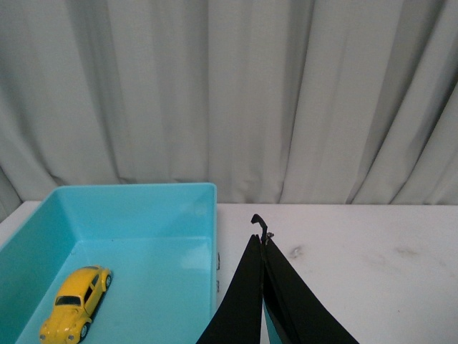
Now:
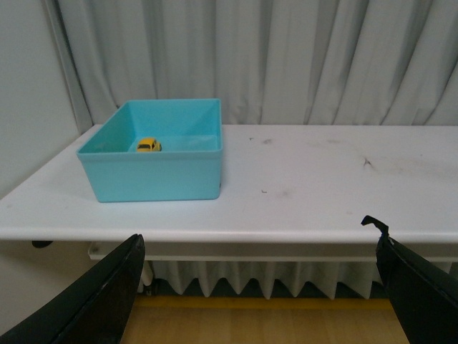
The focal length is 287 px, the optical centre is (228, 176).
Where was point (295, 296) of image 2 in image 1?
hidden
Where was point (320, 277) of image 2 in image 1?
hidden
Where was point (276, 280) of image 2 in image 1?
hidden
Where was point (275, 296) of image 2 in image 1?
hidden
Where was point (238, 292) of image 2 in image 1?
hidden
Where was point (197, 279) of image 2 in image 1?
hidden
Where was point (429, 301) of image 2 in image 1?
on the gripper
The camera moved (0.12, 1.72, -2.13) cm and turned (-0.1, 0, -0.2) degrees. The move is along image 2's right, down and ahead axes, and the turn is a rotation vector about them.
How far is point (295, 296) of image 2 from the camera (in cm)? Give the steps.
Match in image 1: hidden, so can't triangulate
Depth by eye ≈ 96.4 cm
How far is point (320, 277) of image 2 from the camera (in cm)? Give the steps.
Match in image 1: hidden, so can't triangulate
Depth by eye ≈ 94.2 cm
